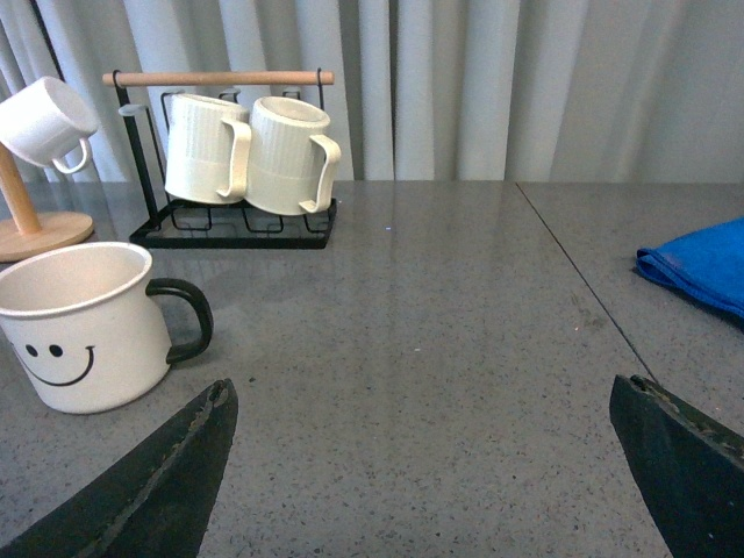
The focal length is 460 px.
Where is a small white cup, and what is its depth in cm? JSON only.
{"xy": [210, 133], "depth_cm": 44.7}
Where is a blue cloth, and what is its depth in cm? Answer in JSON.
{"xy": [701, 264], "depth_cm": 42.7}
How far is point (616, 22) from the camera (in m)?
0.635
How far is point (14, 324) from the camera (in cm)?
26.0
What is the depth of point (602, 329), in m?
0.384
